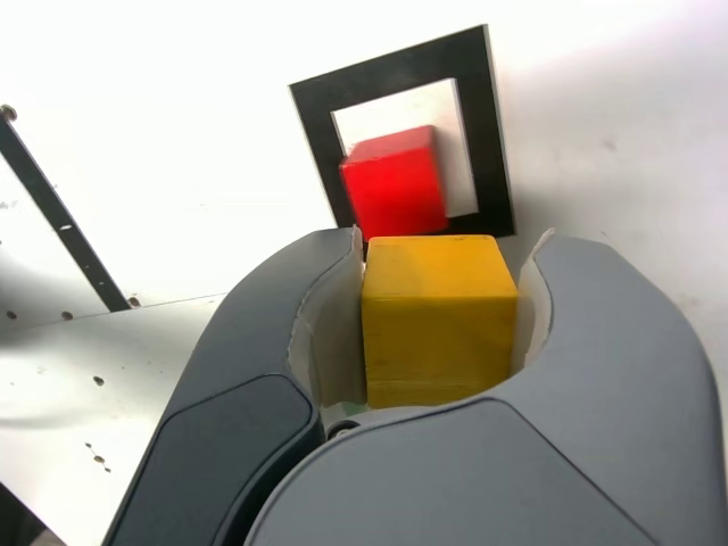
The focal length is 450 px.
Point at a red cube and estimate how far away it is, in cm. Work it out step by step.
Pixel: (390, 175)
Endpoints: (347, 191), (438, 178)
Size in the image = √((438 - 347)² + (191 - 178)²) = 92 px
Real size ≈ 4.2 cm
Depth = focal length × real size / size in the image = 450 × 4.2 / 92 = 20.5 cm
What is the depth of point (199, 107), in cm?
23.6
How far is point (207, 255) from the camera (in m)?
0.28
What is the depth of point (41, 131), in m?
0.26
